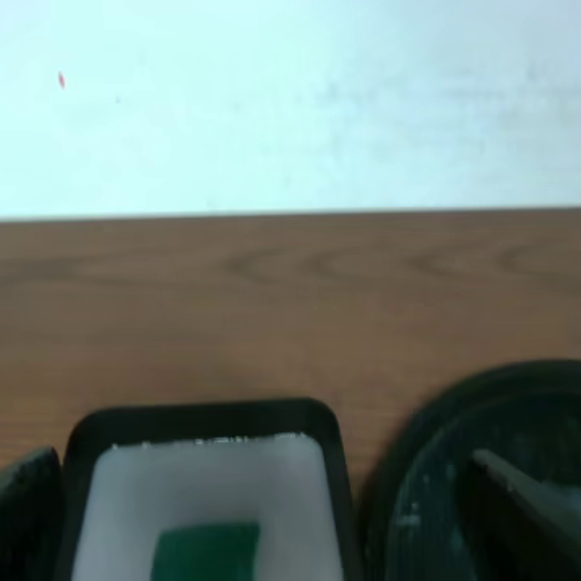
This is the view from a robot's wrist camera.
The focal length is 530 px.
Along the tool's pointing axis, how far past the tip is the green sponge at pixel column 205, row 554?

~13.9 cm

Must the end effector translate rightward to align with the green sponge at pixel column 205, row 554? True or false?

false

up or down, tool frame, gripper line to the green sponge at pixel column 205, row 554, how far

20.5 cm down

